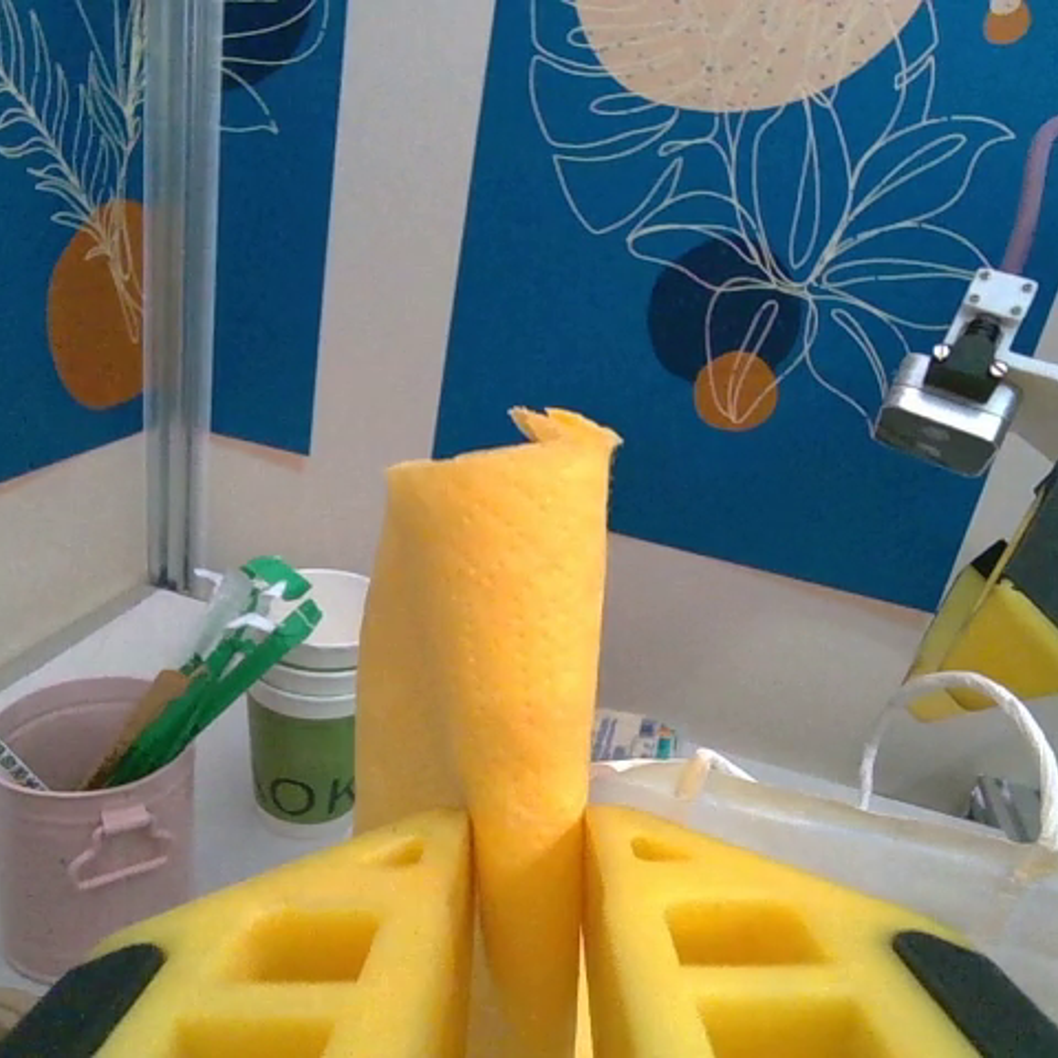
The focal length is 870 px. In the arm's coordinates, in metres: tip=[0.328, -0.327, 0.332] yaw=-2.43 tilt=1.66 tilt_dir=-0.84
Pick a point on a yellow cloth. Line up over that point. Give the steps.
Yellow cloth: at (490, 640)
Where the gripper would land: (527, 850)
Offset right in the picture ~ -0.008 m
Offset up in the picture ~ 0.000 m
Picture right, in the arm's axes = (cos(yaw), sin(yaw)) = (cos(-2.43), sin(-2.43)) = (-0.757, -0.653)
Picture up, in the arm's axes = (-sin(yaw), cos(yaw)) = (0.653, -0.757)
Move = offset right * picture right + offset up * picture up = -0.008 * (-0.757, -0.653) + 0.000 * (0.653, -0.757) = (0.006, 0.005) m
Target = tip + move = (0.328, -0.327) + (0.006, 0.005) = (0.334, -0.322) m
Length of the move = sqrt(0.006**2 + 0.005**2) = 0.008 m
Lined up before the move (within 0.02 m)? 0.008 < 0.02, so yes
